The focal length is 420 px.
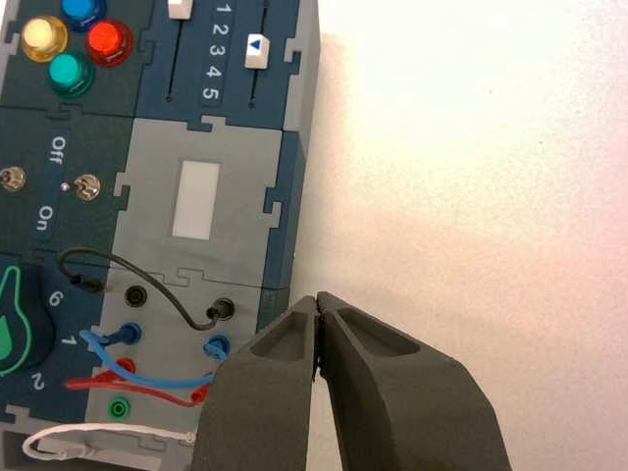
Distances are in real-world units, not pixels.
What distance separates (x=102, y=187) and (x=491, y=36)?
32.0 cm

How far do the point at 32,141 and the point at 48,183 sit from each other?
3.2 cm

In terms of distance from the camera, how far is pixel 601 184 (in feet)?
1.088

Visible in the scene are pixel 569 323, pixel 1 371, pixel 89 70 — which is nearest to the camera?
pixel 1 371

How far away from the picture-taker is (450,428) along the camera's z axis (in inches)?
2.81

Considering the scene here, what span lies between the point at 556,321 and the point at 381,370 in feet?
0.976

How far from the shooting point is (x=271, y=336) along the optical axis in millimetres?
99

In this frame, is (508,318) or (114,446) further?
(508,318)

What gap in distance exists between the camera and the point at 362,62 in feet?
1.151

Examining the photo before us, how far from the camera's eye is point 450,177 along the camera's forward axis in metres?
0.339

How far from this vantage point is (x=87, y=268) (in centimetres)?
25.4

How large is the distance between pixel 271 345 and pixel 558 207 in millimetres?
314

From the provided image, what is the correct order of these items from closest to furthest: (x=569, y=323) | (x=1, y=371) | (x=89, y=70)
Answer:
(x=1, y=371), (x=89, y=70), (x=569, y=323)

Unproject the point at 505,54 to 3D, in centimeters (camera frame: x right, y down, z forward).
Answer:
(15.4, -14.6, 34.5)

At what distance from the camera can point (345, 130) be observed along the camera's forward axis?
34.7 centimetres

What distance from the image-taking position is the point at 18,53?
27.1 cm

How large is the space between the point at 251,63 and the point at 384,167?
13.9 cm

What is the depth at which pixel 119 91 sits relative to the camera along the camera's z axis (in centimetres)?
26.5

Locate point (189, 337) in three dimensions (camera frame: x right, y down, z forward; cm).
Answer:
(-7.5, 6.1, 24.6)

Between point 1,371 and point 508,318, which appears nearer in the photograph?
point 1,371

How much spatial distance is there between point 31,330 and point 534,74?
0.402 meters

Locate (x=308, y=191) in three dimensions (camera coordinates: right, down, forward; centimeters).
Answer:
(-0.5, -3.6, 34.4)
